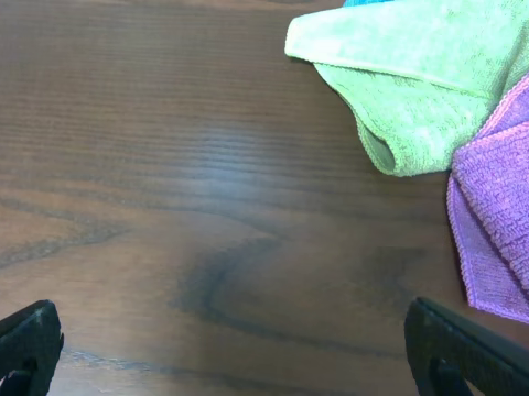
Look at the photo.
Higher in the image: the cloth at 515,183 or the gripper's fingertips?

The cloth at 515,183.

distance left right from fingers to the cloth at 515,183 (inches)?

Right 5.8 in.

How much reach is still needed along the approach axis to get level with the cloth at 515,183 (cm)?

9.8 cm.

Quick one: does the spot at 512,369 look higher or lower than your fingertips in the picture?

Lower.

